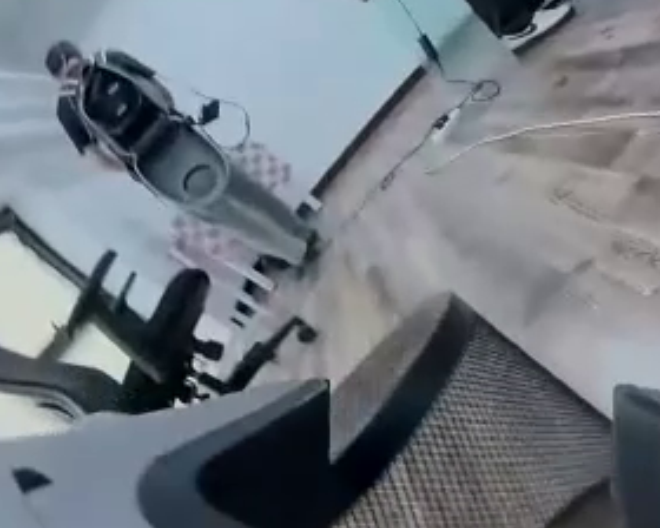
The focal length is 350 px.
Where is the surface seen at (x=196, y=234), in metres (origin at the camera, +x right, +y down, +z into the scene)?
(-0.838, -0.170, 2.347)

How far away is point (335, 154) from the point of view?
3.244 m

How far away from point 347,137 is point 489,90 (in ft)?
6.824

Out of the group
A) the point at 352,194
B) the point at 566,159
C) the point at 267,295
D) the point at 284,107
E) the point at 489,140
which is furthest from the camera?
the point at 284,107

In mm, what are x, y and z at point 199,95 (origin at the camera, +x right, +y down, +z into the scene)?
(-1194, -1380, 3000)

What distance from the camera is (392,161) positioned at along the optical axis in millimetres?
1811

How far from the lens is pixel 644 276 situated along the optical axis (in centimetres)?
31.6

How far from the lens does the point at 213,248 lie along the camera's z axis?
237.0cm

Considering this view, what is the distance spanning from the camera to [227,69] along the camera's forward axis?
2928 mm

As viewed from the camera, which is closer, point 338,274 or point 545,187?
point 545,187

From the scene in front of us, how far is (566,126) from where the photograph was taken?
0.628 metres

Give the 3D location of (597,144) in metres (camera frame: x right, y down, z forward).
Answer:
(0.483, -0.220, 0.504)

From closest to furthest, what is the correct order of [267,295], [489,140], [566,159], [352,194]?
[566,159] < [489,140] < [352,194] < [267,295]

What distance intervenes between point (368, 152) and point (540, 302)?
2.375 metres

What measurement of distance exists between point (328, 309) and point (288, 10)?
9.018ft

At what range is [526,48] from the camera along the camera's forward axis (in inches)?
45.35

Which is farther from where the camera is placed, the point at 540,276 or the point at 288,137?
the point at 288,137

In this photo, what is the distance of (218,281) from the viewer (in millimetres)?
2466

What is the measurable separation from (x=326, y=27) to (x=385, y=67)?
63.4cm

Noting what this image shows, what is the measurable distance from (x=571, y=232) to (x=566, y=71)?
64.7 cm

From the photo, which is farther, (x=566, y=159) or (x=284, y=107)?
(x=284, y=107)

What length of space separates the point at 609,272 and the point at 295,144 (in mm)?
3093

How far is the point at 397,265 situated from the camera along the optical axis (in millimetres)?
1002
